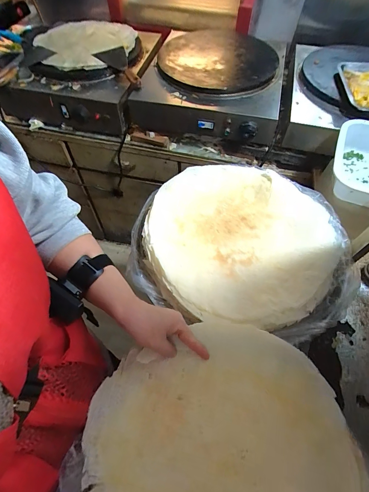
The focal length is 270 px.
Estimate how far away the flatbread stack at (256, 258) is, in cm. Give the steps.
Endpoints: (142, 247), (346, 247)
True span ≈ 39.2 cm
Apparent span = 346 - 142 = 204 px
Distance = focal length · true span / apparent span = 270 · 39.2 / 204 = 51.9 cm
